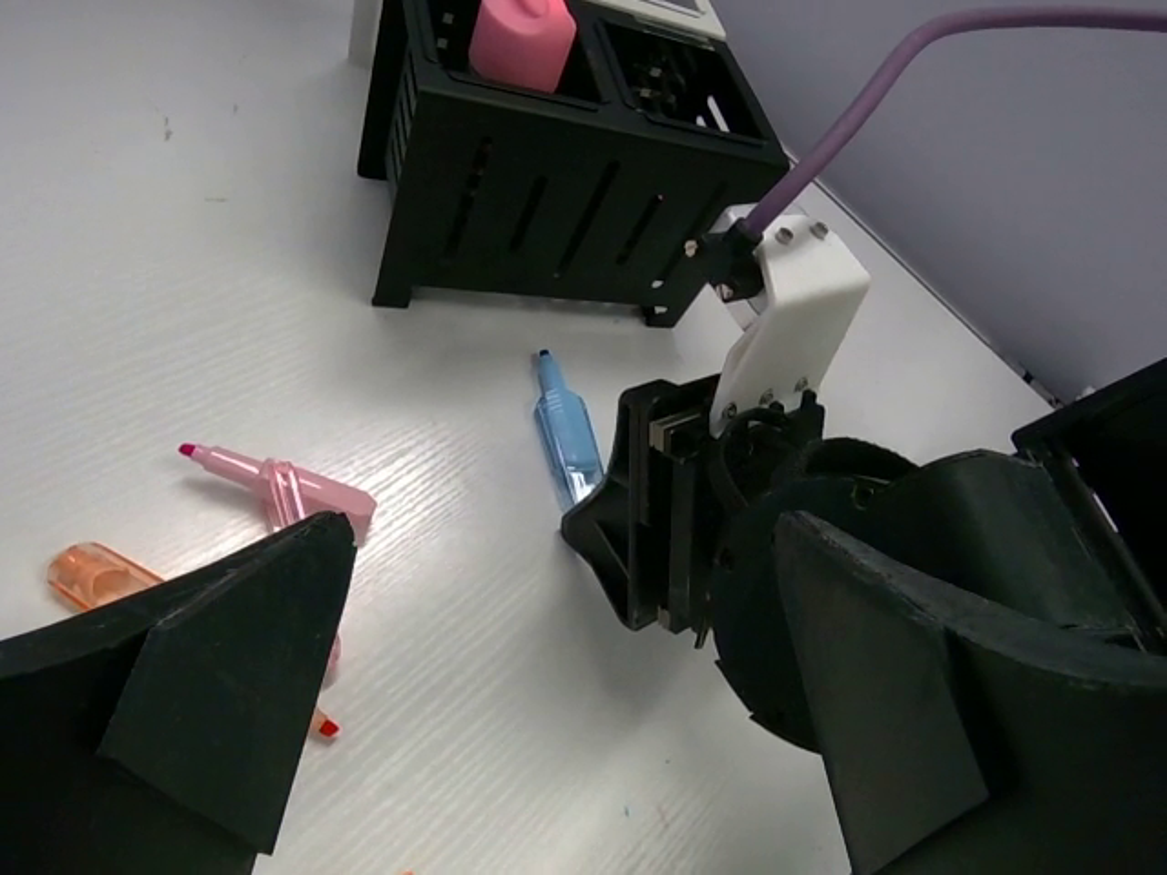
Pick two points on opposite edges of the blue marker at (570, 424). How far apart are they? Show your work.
Actual size: about 2.8 cm
Edge pixels: (540, 434), (590, 419)
Apparent size = sqrt((590 - 540)^2 + (434 - 419)^2) = 52 px
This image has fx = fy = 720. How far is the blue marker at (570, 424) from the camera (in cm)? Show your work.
Depth = focal length * actual size / apparent size = 720 * 2.8 / 52 = 38.8 cm
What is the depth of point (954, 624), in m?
0.08
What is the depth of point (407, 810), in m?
0.26
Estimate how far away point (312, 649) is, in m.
0.13
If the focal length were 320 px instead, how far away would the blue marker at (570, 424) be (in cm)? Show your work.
Depth = focal length * actual size / apparent size = 320 * 2.8 / 52 = 17.2 cm
